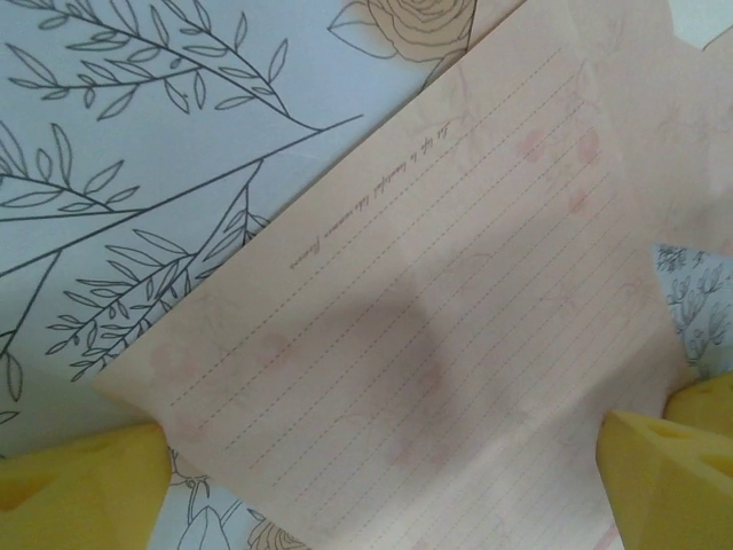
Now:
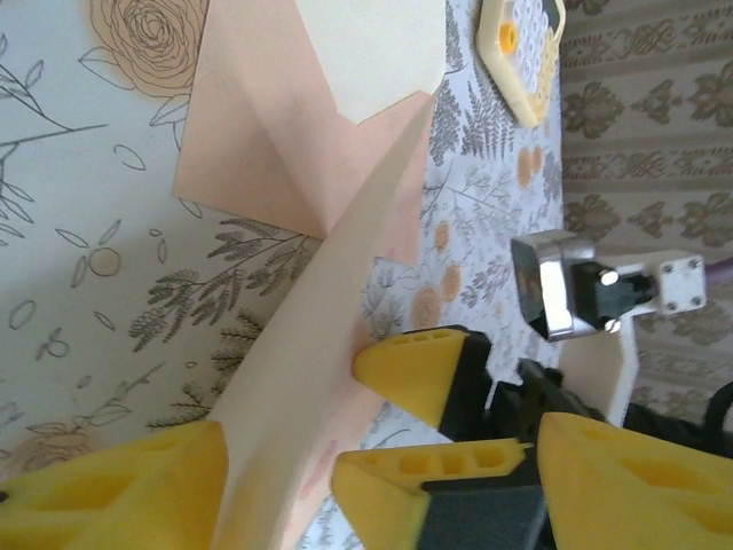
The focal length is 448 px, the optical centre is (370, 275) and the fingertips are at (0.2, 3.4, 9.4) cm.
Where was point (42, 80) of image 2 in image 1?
[287, 68]
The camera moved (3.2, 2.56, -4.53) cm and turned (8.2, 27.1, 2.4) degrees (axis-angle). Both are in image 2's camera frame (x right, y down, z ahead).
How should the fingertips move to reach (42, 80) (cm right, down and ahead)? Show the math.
Match in image 1: (287, 68)
Lens distortion: small
Without the rotation = (287, 68) rotated by (-8.2, -27.1, -2.4) degrees = (30, 113)
Disparity in y = 113 - 80 = 33 px
Pixels from centre = 113 - 275 = -162 px
Depth = (focal length * move down - pixels from centre * move ahead) / disparity = (448 * 2.56 - (-162) * (-4.53)) / 33 = (1146.88 - 733.86) / 33 = 413.02 / 33 = 12.5 cm
Right of the camera = (x - centre x) * depth / focal length = (42 - 370) * 12.5 / 448 = -9.2 cm
Down from the camera = (y - centre y) * depth / focal length = (80 - 275) * 12.5 / 448 = -5.4 cm
Offset = (right, down, depth) - fingertips = (-9.2, -5.4, 12.5) - (0.2, 3.4, 9.4) = (-9.4, -8.8, 3.1) cm
Between the fingers? no
